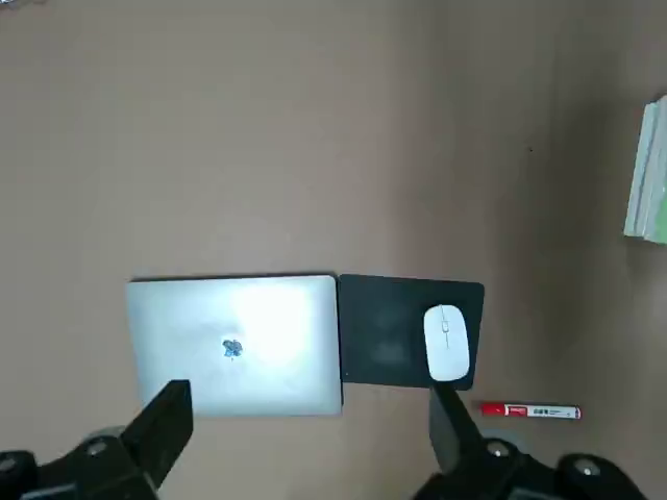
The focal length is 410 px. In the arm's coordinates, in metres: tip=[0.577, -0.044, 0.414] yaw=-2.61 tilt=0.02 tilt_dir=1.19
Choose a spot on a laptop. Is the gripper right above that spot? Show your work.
Laptop: pixel (253, 341)
Going straight down, the gripper lands at: (340, 249)
Gap right in the picture ≈ -0.125 m
Gap up in the picture ≈ -0.132 m
Picture right, in the arm's axes = (cos(yaw), sin(yaw)) = (cos(-2.61), sin(-2.61)) = (-0.862, -0.507)
Picture up, in the arm's axes = (-sin(yaw), cos(yaw)) = (0.507, -0.862)
Move = gap right · picture right + gap up · picture up = -0.125 · (-0.862, -0.507) + (-0.132) · (0.507, -0.862) = (0.041, 0.177) m
Goal = tip + move = (0.577, -0.044) + (0.041, 0.177) = (0.618, 0.133) m
Length of the move = √(0.041² + 0.177²) = 0.182 m
Lined up (within 0.02 m)? 0.182 ≥ 0.02, so no
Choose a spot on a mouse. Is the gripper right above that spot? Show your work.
Mouse: pixel (448, 351)
Going straight down, the gripper lands at: (340, 249)
Gap right in the picture ≈ 0.151 m
Gap up in the picture ≈ -0.140 m
Picture right, in the arm's axes = (cos(yaw), sin(yaw)) = (cos(-2.61), sin(-2.61)) = (-0.862, -0.507)
Picture up, in the arm's axes = (-sin(yaw), cos(yaw)) = (0.507, -0.862)
Move = gap right · picture right + gap up · picture up = 0.151 · (-0.862, -0.507) + (-0.140) · (0.507, -0.862) = (-0.201, 0.044) m
Goal = tip + move = (0.577, -0.044) + (-0.201, 0.044) = (0.376, 0.000) m
Length of the move = √((-0.201)² + 0.044²) = 0.206 m
Lined up (within 0.02 m)? 0.206 ≥ 0.02, so no
